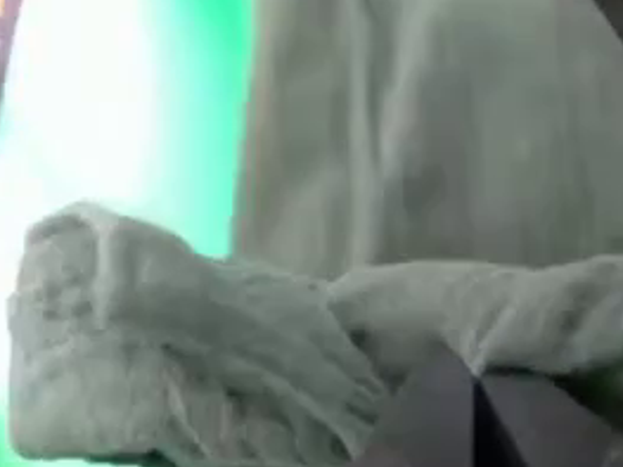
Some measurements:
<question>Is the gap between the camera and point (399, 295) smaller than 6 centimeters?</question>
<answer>Nope.</answer>
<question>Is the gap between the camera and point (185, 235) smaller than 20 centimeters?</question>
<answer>Nope.</answer>
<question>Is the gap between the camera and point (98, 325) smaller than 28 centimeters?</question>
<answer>Yep.</answer>
